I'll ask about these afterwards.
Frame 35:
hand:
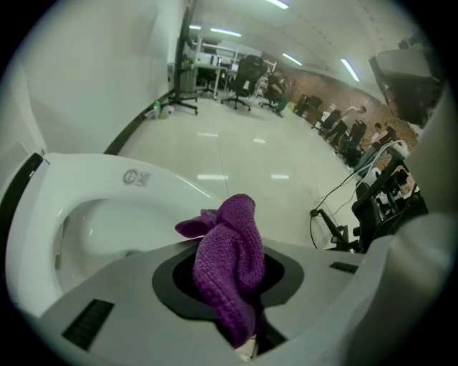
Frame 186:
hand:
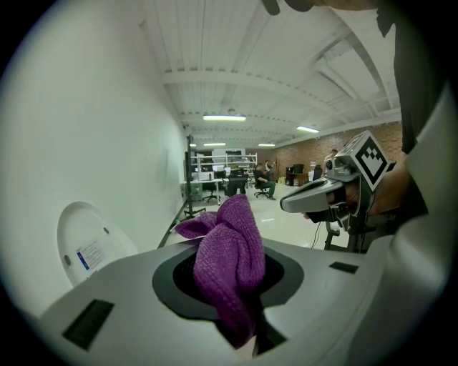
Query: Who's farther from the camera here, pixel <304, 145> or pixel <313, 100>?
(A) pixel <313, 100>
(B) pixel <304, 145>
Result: B
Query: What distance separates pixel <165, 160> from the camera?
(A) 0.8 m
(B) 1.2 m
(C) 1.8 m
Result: C
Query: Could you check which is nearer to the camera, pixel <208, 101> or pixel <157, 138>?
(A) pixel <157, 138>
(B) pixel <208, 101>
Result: A
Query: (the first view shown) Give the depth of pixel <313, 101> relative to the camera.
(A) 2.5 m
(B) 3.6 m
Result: B
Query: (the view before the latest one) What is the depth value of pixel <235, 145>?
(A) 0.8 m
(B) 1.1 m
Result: B
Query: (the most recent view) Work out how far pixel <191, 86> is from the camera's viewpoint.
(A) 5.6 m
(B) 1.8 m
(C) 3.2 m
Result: B
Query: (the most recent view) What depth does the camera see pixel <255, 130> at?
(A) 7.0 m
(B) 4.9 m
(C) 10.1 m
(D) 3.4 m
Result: B
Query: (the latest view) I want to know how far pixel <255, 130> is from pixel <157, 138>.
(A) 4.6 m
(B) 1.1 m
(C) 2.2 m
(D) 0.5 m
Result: A
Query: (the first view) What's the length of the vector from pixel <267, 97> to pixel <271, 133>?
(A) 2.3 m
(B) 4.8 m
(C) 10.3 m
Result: A
